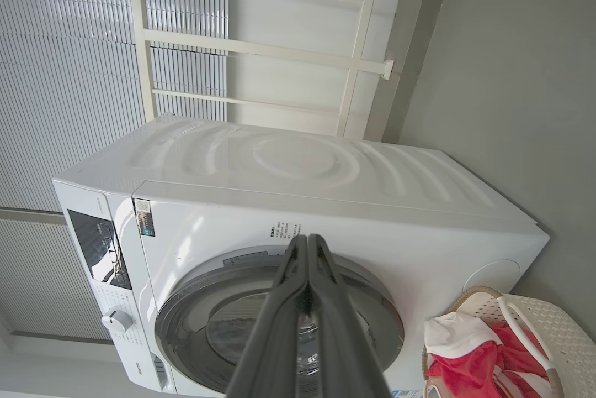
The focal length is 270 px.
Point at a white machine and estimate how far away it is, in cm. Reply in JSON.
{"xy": [190, 202], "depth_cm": 42.1}
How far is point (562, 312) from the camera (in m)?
0.405
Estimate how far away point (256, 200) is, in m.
0.442
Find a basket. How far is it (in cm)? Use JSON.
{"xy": [583, 376], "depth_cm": 31.7}
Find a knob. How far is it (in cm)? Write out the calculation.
Position in the image: (116, 319)
Endpoints: (107, 311), (126, 330)
Apparent span = sqrt((126 - 107)**2 + (330 - 311)**2) = 27 px
Real span ~ 5.6 cm
Depth = focal length * real span / apparent span = 270 * 5.6 / 27 = 56.0 cm
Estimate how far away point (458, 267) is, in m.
0.487
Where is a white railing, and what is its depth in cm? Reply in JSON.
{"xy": [352, 62], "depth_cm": 113.5}
